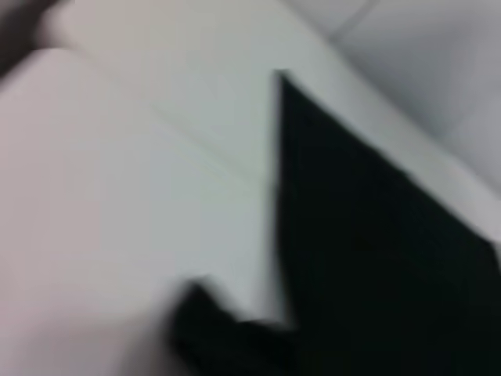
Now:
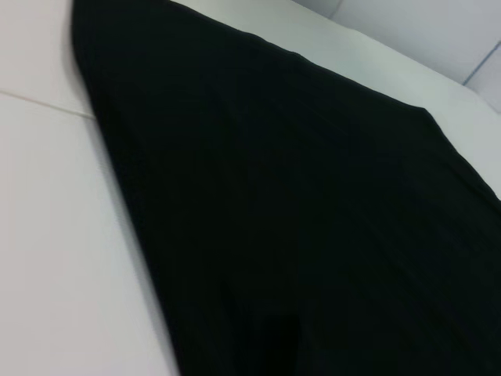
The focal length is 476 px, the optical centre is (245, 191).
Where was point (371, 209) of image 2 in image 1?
[472, 322]
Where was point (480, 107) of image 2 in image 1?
out of view
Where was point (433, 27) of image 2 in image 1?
out of view
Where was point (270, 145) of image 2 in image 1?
[406, 248]
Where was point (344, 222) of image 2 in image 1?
[453, 325]
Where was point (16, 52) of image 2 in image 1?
[264, 141]
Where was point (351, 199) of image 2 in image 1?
[459, 309]
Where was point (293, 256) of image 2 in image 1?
[419, 338]
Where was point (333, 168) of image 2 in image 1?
[448, 280]
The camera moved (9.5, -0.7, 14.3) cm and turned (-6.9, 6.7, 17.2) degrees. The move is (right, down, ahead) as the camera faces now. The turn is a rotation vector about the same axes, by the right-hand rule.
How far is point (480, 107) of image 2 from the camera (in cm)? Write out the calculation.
Same point in image 1: out of view, so can't triangulate
Estimated depth: about 101.9 cm
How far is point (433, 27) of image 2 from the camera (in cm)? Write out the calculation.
Same point in image 1: out of view, so can't triangulate
Estimated depth: about 103.6 cm
